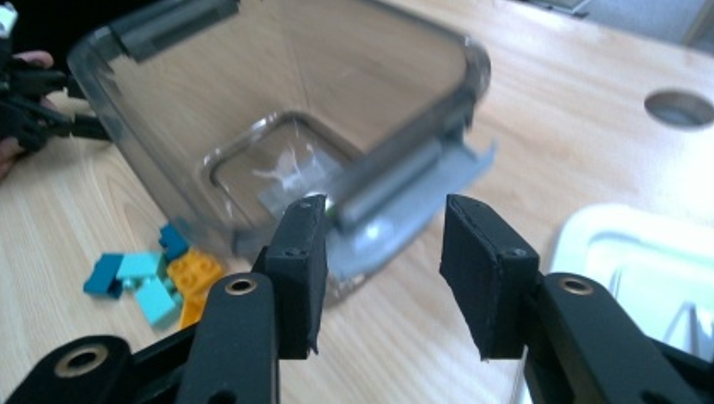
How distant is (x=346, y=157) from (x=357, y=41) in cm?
10.0

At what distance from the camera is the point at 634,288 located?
8.68 inches

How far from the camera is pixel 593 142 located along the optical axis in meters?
0.299

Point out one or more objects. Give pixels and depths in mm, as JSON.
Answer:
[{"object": "loose bricks", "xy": [155, 275], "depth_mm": 262}, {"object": "container", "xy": [276, 108], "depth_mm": 373}]

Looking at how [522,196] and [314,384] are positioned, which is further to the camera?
[522,196]

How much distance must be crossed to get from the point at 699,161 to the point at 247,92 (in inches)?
14.61

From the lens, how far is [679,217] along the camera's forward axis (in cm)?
25.1

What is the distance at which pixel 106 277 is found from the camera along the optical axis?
0.877ft

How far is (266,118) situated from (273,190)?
9.5 cm

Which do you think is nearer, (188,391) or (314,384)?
(188,391)

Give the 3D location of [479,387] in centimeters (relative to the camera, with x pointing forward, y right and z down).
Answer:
(20.7, 6.9, 10.4)

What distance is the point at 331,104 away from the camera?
1.107 feet

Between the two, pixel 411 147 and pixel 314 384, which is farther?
pixel 314 384

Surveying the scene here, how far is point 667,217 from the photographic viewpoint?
0.826ft

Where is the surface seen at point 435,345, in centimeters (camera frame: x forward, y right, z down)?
(22.3, 4.7, 8.6)

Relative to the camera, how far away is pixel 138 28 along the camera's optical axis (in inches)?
10.31

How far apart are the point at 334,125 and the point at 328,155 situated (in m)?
0.038

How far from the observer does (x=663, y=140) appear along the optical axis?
11.45 inches
